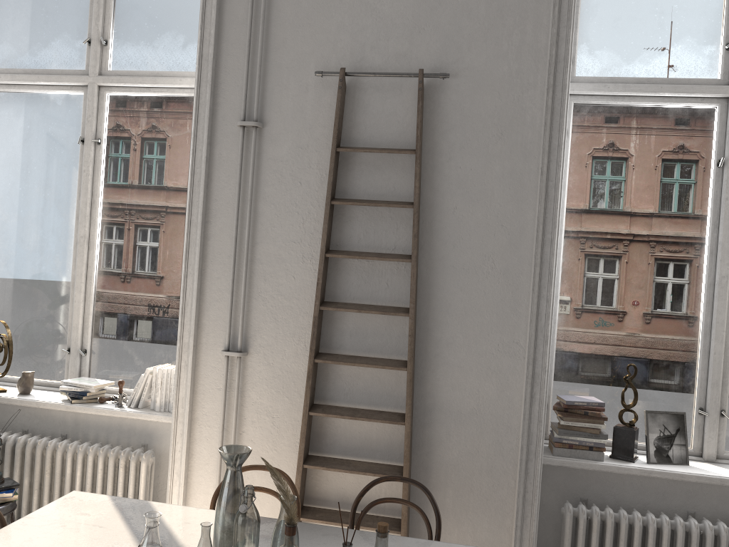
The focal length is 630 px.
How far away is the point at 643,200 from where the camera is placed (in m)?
3.38

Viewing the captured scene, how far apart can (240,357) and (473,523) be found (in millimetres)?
1390

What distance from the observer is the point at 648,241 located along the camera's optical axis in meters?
3.38

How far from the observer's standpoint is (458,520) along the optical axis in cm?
303

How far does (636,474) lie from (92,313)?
3214mm

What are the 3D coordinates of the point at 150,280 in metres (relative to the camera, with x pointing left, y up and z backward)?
(1.30, -0.01, -3.85)

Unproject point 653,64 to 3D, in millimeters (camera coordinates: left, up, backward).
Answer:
(-1547, 1146, -3374)

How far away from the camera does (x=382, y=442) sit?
310 centimetres

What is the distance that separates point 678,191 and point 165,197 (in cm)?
292

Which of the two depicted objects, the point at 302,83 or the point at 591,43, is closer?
the point at 302,83

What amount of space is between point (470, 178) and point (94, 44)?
2.51 meters

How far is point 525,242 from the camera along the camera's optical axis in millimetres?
2987

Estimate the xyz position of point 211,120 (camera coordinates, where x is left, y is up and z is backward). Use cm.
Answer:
(78, 81, -324)

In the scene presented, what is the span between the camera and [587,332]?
3425 mm

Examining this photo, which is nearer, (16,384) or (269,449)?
(269,449)

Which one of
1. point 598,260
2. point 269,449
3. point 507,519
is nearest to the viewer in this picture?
point 507,519

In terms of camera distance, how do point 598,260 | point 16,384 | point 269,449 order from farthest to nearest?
point 16,384 → point 598,260 → point 269,449

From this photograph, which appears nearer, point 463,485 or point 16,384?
point 463,485

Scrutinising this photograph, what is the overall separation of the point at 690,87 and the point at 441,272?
1.66 metres

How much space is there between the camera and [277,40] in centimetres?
319

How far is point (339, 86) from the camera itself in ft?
9.97

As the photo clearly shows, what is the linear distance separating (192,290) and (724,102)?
116 inches

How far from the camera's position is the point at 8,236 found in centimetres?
401
